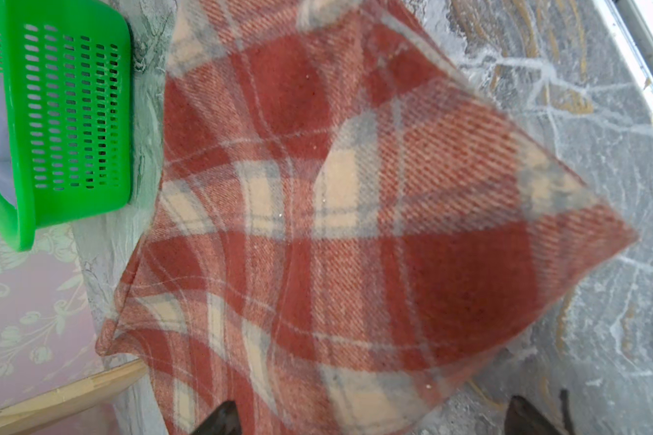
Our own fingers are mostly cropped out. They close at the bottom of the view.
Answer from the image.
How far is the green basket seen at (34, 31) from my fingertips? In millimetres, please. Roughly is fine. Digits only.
389
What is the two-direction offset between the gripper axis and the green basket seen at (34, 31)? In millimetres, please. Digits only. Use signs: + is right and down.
-280, -99
